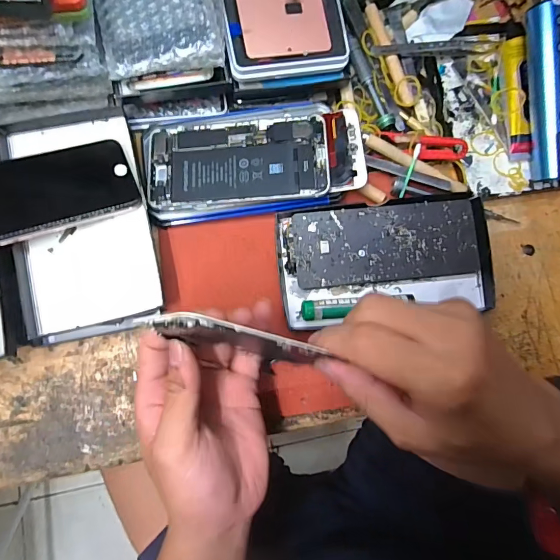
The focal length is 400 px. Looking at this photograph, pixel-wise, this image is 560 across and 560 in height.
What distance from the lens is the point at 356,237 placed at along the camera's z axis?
35.0 centimetres

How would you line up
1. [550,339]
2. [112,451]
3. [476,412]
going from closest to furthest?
1. [476,412]
2. [112,451]
3. [550,339]

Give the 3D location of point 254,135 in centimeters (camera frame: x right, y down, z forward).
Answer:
(-2.3, -12.7, 35.4)

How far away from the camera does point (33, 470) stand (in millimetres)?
315

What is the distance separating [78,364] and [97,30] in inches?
10.25

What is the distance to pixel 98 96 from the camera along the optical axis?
1.126 ft

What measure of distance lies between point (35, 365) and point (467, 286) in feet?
1.22

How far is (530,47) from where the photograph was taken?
363 mm

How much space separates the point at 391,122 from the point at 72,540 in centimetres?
108.4

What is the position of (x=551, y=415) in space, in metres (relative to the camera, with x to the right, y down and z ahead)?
(0.152, 0.076, 0.226)

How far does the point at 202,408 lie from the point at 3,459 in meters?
0.18

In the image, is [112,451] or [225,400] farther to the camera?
[112,451]

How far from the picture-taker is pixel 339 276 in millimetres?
344

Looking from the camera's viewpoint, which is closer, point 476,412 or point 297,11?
point 476,412

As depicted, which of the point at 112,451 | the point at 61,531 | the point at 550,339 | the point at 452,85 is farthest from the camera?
the point at 61,531

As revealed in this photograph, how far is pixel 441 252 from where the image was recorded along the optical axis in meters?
0.35

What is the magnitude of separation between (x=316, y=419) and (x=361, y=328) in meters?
0.16

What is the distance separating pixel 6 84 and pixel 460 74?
401 millimetres

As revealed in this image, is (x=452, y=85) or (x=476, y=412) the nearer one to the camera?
(x=476, y=412)

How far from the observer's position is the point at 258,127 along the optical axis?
35.6cm

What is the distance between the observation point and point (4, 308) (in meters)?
0.30

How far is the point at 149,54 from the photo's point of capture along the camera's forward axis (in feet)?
0.99

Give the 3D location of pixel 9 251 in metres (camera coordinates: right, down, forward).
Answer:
(-0.205, -0.021, 0.306)
